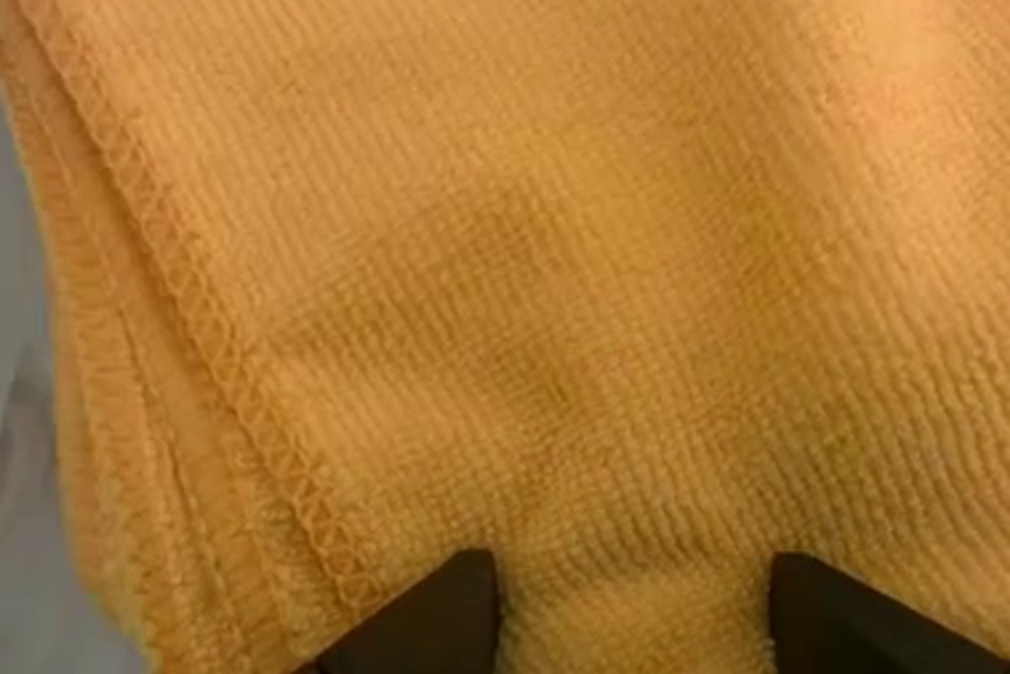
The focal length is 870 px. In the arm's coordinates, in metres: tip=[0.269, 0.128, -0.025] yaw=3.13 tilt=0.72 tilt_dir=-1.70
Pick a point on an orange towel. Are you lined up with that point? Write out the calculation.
Orange towel: at (632, 608)
Spot straight below the gripper: (647, 586)
Offset right in the picture ≈ -0.004 m
Offset up in the picture ≈ -0.004 m
Picture right, in the arm's axes = (cos(yaw), sin(yaw)) = (cos(3.13), sin(3.13)) = (-1.000, 0.012)
Picture up, in the arm's axes = (-sin(yaw), cos(yaw)) = (-0.012, -1.000)
Move = offset right * picture right + offset up * picture up = -0.004 * (-1.000, 0.012) + (-0.004) * (-0.012, -1.000) = (0.004, 0.004) m
Goal = tip + move = (0.269, 0.128) + (0.004, 0.004) = (0.273, 0.132) m
Length of the move = sqrt(0.004^2 + 0.004^2) = 0.006 m
Lined up (within 0.02 m)? 0.006 < 0.02, so yes
